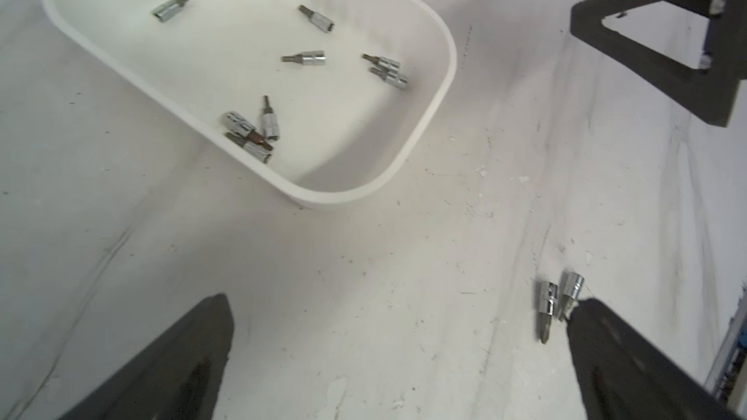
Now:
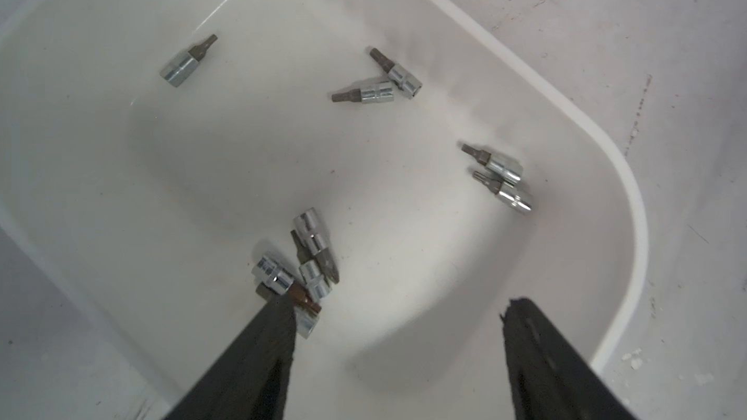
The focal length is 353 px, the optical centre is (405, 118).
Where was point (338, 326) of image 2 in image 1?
[286, 161]
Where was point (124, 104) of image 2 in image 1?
[123, 28]
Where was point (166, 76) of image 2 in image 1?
[156, 13]
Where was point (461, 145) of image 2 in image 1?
[362, 55]
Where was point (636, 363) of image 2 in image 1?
[483, 173]
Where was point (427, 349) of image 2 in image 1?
[349, 170]
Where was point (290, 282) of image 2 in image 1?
[250, 128]
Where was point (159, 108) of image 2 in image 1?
[149, 34]
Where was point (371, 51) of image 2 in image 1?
[300, 7]
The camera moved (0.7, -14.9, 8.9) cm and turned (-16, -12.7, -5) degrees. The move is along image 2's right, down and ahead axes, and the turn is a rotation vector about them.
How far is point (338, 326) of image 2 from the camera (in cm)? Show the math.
In image 1: (286, 161)
Lens distortion: small, but non-square pixels can throw off triangulation
Depth by eye ≈ 17.9 cm
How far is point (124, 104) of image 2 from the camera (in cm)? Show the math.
In image 1: (123, 28)
Lens distortion: small
With the camera's turn undone = (123, 28) rotated by (16, 12.7, 5) degrees = (222, -88)
Shift in y = -88 − 104 = -192 px
Pixels from centre = -88 − 118 = -206 px
Depth = (focal length × move down − pixels from centre × move ahead) / shift = (353 × (-14.9) − (-206) × 8.9) / (-192) = (-5259.7 − (-1833.4)) / (-192) = -3426.3 / (-192) = 17.8 cm
